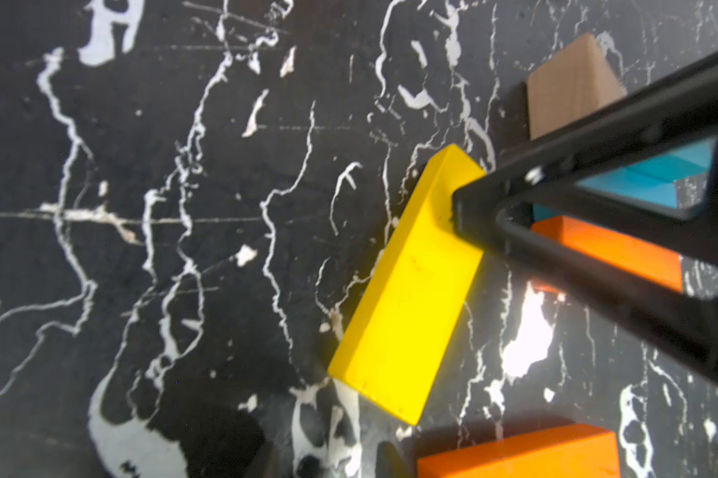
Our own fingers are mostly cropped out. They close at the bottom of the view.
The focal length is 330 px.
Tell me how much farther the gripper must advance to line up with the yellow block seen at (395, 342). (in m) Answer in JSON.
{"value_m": 0.018}
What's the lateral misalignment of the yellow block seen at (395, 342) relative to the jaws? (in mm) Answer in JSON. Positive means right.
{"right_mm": 20}
